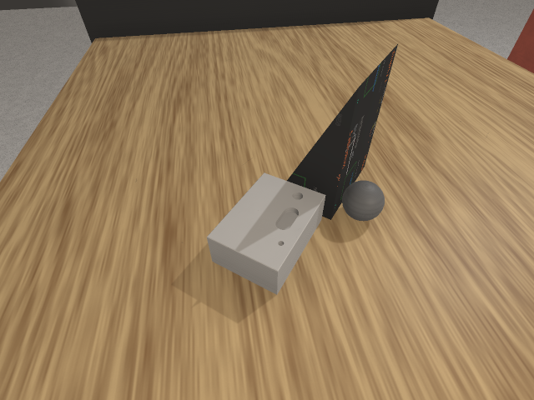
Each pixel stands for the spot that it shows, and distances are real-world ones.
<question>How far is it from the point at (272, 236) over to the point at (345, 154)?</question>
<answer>Approx. 91 mm</answer>
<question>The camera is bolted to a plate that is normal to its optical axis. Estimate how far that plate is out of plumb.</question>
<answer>Approx. 45 degrees</answer>
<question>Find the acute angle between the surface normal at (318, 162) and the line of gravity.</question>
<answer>Approx. 90 degrees</answer>
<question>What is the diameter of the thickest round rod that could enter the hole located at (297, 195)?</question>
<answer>Approx. 10 mm</answer>
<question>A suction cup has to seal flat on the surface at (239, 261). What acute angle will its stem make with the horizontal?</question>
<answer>Approx. 0 degrees</answer>
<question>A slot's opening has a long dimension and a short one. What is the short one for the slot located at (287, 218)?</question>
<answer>Approx. 13 mm</answer>
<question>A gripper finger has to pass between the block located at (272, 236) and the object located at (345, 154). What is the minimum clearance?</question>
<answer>Approx. 5 mm</answer>
